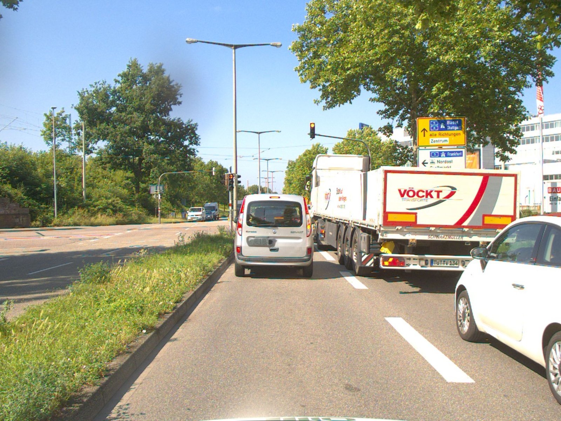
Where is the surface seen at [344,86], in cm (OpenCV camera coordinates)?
(290, -537, 2577)

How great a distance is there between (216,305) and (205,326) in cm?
149

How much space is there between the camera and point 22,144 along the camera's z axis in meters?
61.8

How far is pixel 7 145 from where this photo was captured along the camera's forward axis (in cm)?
5425

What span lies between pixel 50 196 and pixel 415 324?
51429 millimetres

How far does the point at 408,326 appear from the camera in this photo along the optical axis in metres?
7.40

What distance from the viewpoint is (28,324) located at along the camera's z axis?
6.54m

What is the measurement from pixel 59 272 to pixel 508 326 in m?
12.0

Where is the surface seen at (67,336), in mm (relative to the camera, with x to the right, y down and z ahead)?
(-2108, 1183, 5602)

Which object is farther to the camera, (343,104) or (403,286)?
(343,104)

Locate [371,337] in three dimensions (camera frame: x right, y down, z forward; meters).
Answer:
(1.09, 1.45, 6.77)

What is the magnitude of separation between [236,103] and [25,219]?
26958 mm

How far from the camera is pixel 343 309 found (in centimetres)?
859

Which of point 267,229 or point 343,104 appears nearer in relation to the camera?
point 267,229

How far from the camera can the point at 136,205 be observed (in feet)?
230

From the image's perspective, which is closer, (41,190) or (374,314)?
(374,314)

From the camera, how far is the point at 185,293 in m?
9.01

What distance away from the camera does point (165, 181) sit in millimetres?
75210

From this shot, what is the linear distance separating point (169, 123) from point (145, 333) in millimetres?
76020

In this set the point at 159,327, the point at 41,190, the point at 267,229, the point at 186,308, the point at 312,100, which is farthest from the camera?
the point at 41,190

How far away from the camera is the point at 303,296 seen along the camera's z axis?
32.3ft

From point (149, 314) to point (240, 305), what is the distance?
7.57ft

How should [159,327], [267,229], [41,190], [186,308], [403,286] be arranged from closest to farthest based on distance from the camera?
1. [159,327]
2. [186,308]
3. [403,286]
4. [267,229]
5. [41,190]
